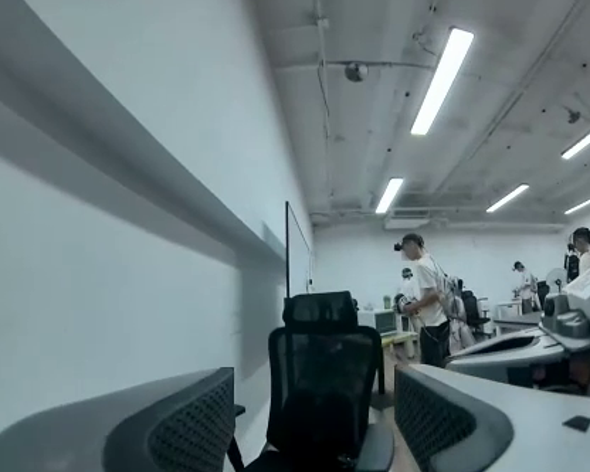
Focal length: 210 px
What distance separates the point at [236, 207] from the camera?
Answer: 91.7 centimetres
How far off is the point at [263, 418] from whoever took this picture?
Answer: 122.3 centimetres
Taking 260 centimetres as the threshold, is the point at [258, 156] beyond it from the camera?
Answer: no
How far is the point at [236, 207] away from the point at [430, 177]?
Answer: 409.4 centimetres
Depth of the point at [240, 189] from the viewer?
Answer: 98.9 centimetres
Check: the point at [156, 312] nearer than 30 centimetres to camera?
Answer: no
